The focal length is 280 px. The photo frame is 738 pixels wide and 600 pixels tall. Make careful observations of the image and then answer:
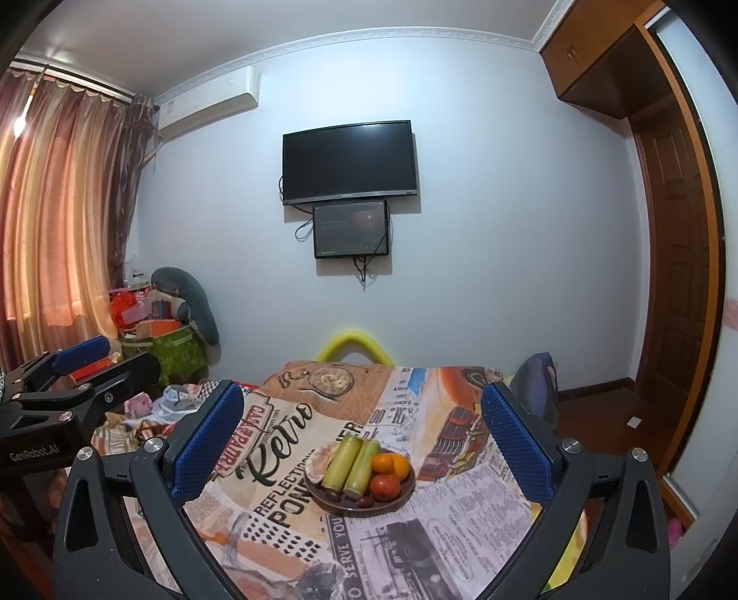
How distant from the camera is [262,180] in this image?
1.511 meters

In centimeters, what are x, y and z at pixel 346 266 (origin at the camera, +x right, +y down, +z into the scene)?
(-7.3, -21.2, 153.3)

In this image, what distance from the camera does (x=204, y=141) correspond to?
1512mm

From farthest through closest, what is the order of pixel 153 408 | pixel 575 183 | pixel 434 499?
pixel 575 183 → pixel 153 408 → pixel 434 499

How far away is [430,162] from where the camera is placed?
138.1cm

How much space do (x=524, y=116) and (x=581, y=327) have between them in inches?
53.56

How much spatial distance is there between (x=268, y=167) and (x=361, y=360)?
1.256 m

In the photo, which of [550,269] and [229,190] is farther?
[229,190]

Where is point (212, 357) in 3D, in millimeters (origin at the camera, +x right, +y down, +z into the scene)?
(-999, 346, 1734)

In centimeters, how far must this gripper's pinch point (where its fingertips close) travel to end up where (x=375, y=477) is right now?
35.8

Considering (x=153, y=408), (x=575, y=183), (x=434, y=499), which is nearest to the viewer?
(x=434, y=499)

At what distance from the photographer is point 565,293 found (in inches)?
54.66

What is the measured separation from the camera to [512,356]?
1.491 meters

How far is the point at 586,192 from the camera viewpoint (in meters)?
1.259

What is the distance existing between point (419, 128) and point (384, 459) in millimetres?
1583

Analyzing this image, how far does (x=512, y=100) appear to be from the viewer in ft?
4.034

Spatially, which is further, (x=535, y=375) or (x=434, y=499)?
(x=535, y=375)

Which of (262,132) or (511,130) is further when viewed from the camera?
(262,132)

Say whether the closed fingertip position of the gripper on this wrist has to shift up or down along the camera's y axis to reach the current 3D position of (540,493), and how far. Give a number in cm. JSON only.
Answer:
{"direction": "down", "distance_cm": 1.6}

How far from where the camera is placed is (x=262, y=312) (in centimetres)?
163.4

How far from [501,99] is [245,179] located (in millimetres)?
1660

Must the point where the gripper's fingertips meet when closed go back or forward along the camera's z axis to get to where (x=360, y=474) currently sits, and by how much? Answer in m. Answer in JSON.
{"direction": "forward", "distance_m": 0.272}

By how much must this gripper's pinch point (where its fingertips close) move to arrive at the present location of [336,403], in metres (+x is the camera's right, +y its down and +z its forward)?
(-0.064, 0.216, 0.579)

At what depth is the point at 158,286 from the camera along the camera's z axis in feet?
5.033

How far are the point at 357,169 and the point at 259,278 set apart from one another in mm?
833

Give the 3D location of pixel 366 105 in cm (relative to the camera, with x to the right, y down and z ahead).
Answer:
(3.6, -116.2, 136.2)

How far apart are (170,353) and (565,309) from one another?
2336 millimetres
